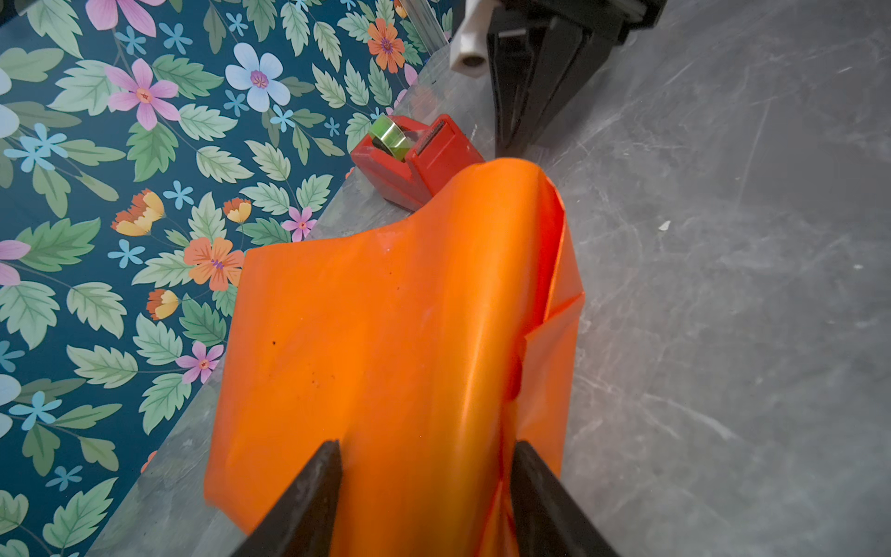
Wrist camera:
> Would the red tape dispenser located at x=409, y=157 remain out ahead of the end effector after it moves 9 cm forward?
yep
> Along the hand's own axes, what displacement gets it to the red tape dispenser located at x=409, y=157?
left by 16 mm; up by 58 mm; forward by 192 mm
